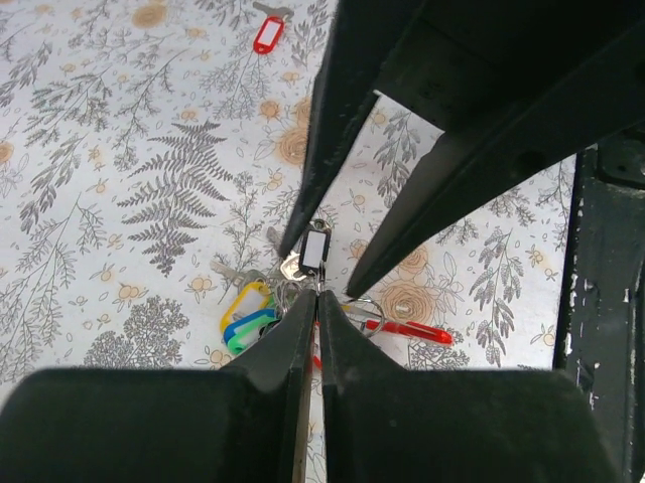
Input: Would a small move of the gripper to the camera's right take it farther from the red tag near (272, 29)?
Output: Yes
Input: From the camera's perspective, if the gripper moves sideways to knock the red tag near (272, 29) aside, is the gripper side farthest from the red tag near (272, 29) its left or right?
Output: Right
